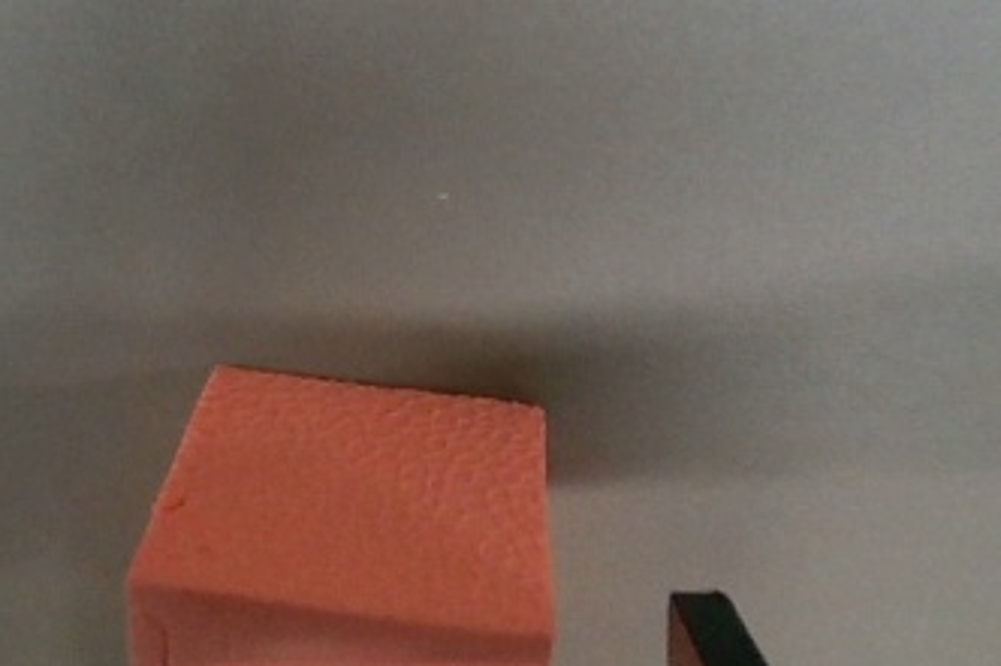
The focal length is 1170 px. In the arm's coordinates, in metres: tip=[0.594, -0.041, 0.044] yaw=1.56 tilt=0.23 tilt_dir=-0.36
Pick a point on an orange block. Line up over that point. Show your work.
Orange block: at (342, 577)
Going straight down, the gripper lands at: (328, 622)
Error right in the image ≈ 0.003 m
Error up in the image ≈ 0.012 m
Image right, in the arm's axes = (cos(yaw), sin(yaw)) = (cos(1.56), sin(1.56)) = (0.011, 1.000)
Image up, in the arm's axes = (-sin(yaw), cos(yaw)) = (-1.000, 0.011)
Move = error right · image right + error up · image up = 0.003 · (0.011, 1.000) + 0.012 · (-1.000, 0.011) = (-0.012, 0.003) m
Goal = tip + move = (0.594, -0.041) + (-0.012, 0.003) = (0.582, -0.038) m
Distance to move = √((-0.012)² + 0.003²) = 0.012 m
Lined up before moving (within 0.02 m)? 0.012 < 0.02, so yes
